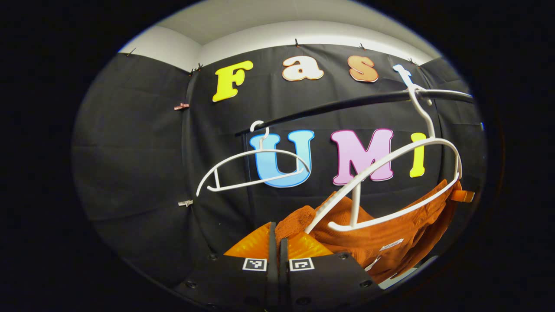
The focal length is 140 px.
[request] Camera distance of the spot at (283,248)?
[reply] The distance from the camera to the spot at (283,248) is 8.5cm.
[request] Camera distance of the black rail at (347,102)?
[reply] The distance from the camera to the black rail at (347,102) is 19.6cm.
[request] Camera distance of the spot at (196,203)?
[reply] The distance from the camera to the spot at (196,203) is 77.1cm.
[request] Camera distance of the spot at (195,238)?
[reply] The distance from the camera to the spot at (195,238) is 70.1cm.
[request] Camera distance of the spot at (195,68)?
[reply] The distance from the camera to the spot at (195,68) is 75.2cm.
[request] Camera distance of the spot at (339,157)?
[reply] The distance from the camera to the spot at (339,157) is 60.9cm.
